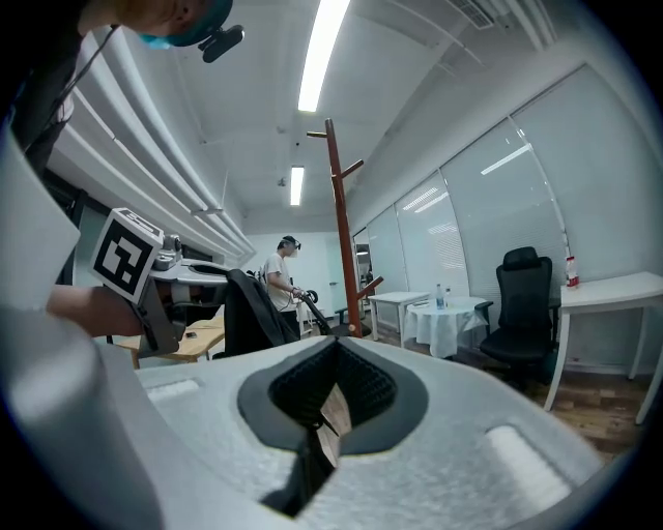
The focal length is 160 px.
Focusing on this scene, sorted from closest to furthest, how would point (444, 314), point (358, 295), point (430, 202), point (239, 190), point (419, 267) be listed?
1. point (358, 295)
2. point (444, 314)
3. point (430, 202)
4. point (419, 267)
5. point (239, 190)

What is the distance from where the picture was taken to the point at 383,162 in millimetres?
2859

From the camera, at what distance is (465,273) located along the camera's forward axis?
1.575 meters

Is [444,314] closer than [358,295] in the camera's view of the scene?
No

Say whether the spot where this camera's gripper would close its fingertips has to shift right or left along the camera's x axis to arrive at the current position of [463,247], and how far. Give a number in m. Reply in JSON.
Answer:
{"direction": "right", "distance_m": 1.563}

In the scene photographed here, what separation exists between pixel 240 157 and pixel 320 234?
9.302 feet

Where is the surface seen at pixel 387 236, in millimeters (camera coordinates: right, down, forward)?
(1078, -503, 3091)

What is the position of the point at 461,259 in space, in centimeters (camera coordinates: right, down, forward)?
(155.2, -2.2, 162.5)

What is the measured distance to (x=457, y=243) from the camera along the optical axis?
1666 mm

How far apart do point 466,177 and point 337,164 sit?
1.922 metres

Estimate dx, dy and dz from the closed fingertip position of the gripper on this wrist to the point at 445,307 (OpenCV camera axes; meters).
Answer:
(1.022, 0.378, 1.126)

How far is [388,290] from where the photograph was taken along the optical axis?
315.8 cm

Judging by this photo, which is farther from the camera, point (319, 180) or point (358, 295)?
point (319, 180)

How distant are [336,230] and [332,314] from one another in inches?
97.77

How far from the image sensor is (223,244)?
2.793 metres

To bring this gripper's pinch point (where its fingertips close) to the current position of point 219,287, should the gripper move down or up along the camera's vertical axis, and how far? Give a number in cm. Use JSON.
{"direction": "up", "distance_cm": 2.2}

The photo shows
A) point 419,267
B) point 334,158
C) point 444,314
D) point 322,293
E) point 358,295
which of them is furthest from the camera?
point 322,293

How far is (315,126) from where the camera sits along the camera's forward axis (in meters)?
2.007

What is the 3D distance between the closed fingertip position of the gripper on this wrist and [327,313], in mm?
4321

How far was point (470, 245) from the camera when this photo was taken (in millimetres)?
1494

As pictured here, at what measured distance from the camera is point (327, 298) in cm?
426.5

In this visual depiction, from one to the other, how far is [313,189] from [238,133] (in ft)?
7.449

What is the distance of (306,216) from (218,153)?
2842mm

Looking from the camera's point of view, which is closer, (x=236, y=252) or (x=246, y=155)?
(x=246, y=155)

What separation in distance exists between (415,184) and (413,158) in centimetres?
45.8

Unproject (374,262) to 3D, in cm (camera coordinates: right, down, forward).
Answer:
(93.2, 3.1, 364.9)

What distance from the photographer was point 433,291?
2.060 meters
